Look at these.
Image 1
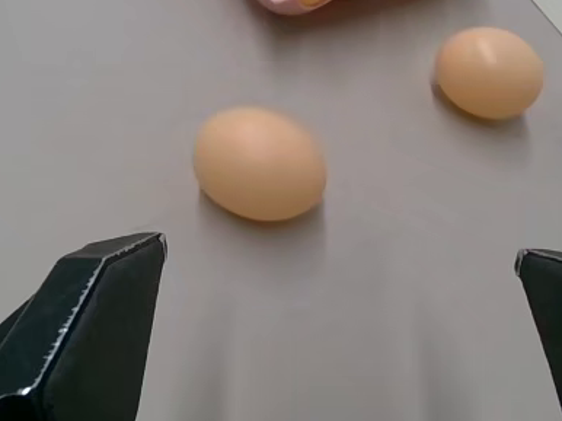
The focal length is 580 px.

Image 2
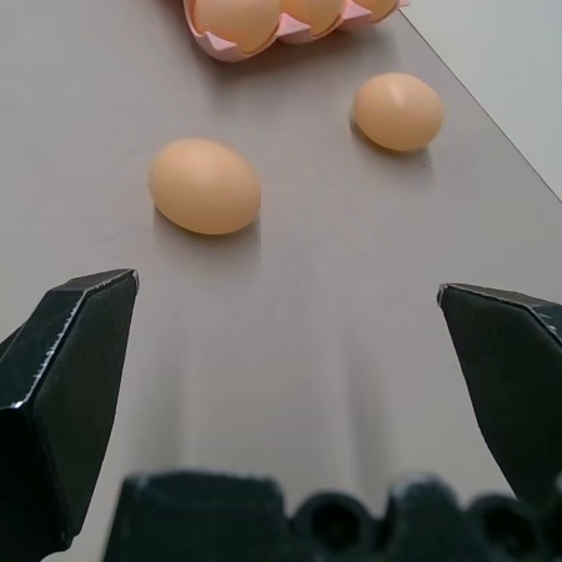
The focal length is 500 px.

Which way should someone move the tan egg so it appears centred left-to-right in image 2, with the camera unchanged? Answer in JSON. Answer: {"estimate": "left"}
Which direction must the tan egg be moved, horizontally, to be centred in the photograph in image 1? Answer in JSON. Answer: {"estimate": "left"}
